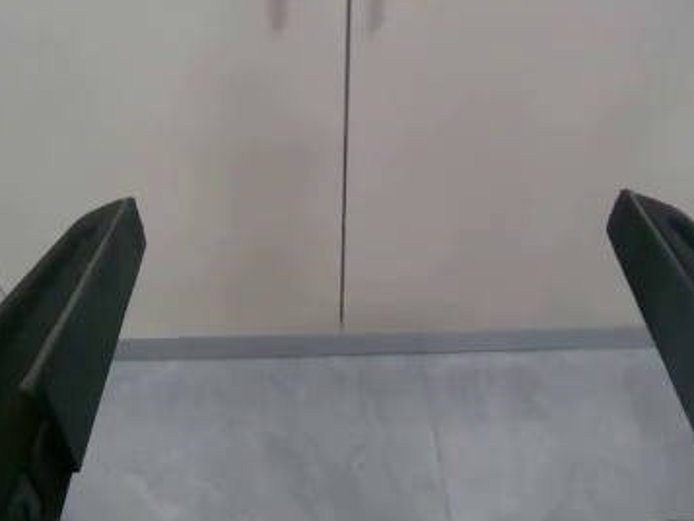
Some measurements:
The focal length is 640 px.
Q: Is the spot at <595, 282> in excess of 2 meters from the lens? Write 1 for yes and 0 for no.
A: 0
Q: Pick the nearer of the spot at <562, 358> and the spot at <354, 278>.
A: the spot at <354, 278>
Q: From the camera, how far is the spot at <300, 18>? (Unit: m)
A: about 0.530 meters
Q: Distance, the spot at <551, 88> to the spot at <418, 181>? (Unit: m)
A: about 0.160 meters
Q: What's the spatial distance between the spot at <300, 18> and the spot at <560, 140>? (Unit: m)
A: about 0.295 meters
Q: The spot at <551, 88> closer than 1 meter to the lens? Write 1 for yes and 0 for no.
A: 1
